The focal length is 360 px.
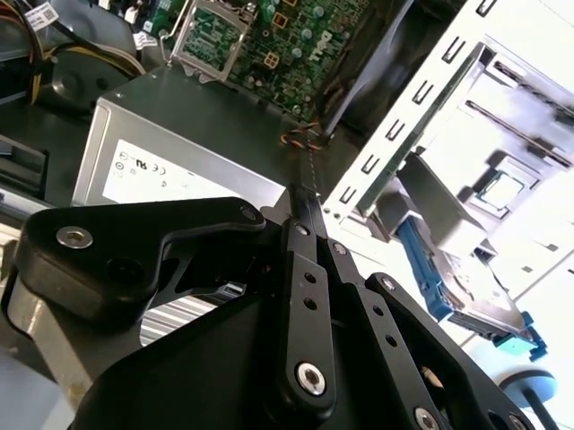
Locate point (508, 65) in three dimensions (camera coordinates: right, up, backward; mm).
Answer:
(189, 127, -300)

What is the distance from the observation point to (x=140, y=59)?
1.038 feet

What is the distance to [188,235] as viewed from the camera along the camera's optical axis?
0.09 metres

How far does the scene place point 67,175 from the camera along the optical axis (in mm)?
268

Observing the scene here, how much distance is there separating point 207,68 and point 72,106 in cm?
14.9

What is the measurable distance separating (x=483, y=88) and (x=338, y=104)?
21.3cm

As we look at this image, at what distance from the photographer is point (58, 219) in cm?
7.3

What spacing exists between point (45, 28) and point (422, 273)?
384 mm

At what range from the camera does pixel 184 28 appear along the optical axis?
28.4 cm

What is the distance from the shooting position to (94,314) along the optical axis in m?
0.07

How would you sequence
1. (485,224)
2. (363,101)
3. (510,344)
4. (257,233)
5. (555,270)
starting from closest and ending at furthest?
1. (257,233)
2. (363,101)
3. (510,344)
4. (485,224)
5. (555,270)

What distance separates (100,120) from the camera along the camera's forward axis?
19.8 centimetres

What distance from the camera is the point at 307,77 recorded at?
0.32m

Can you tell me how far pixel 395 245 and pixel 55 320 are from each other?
1.355 ft

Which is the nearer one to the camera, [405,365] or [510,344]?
[405,365]

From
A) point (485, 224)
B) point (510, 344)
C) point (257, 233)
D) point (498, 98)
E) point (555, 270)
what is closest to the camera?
point (257, 233)

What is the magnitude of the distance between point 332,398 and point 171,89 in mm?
245

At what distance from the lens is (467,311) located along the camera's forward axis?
0.28 metres

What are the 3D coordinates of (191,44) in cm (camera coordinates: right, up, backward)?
(-8.2, 14.7, -30.4)

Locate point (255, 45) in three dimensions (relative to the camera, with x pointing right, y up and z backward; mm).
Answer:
(-27, 146, -305)

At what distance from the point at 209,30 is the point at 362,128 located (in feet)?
0.60

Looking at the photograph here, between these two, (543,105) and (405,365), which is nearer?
(405,365)
